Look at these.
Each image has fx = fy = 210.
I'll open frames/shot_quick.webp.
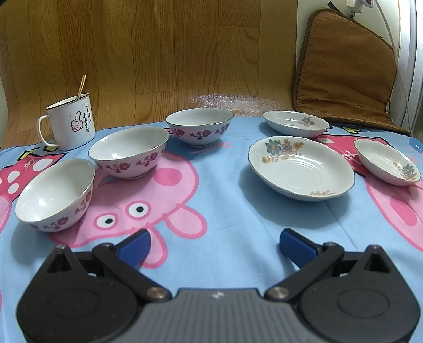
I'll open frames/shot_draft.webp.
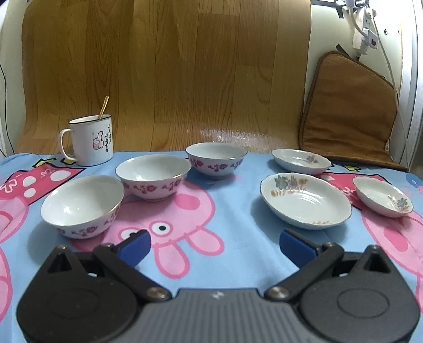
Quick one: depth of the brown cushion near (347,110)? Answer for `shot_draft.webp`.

44.7 cm.

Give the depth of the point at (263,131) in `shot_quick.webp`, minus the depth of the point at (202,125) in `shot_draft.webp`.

-14.4 cm.

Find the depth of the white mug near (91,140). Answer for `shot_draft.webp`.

32.1 cm.

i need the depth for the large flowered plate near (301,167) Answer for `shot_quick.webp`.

22.8 cm.

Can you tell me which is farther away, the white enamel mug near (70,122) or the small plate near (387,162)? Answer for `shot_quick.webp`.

The white enamel mug.

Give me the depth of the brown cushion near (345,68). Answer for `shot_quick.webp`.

38.5 cm.

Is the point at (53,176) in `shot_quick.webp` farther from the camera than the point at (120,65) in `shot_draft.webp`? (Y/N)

N.

